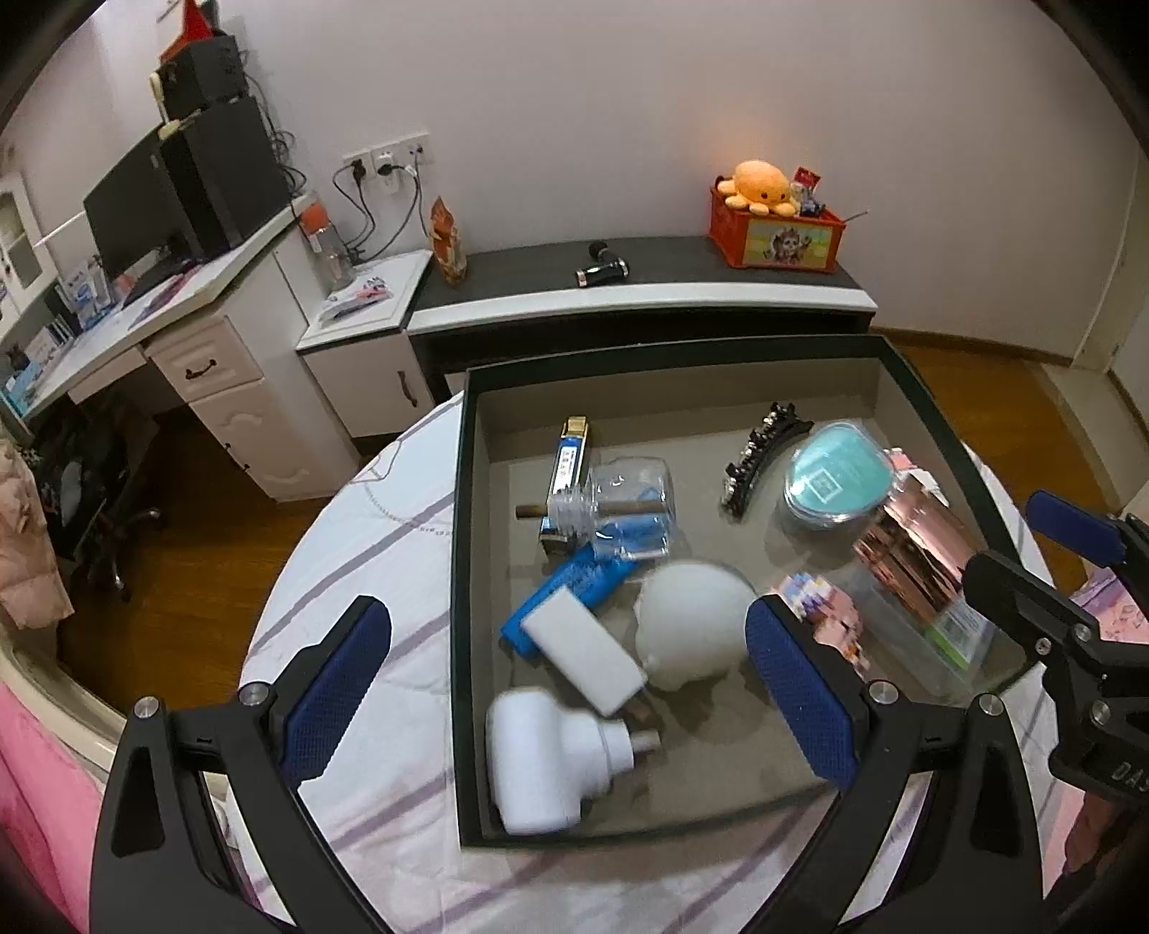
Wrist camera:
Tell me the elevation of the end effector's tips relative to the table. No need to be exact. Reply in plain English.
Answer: To bring its tips level with the table, the hand must descend 3 inches.
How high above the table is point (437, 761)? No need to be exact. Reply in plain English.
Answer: Point (437, 761) is 0 inches above the table.
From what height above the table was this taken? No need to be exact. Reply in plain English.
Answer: The camera is 8 inches above the table.
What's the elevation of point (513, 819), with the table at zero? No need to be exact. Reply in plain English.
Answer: Relative to the table, the height of point (513, 819) is 2 inches.
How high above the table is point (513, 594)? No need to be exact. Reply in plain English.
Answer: Measured up from the table, point (513, 594) is at 0 inches.
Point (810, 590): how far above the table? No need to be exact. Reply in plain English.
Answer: Relative to the table, the height of point (810, 590) is 1 inch.
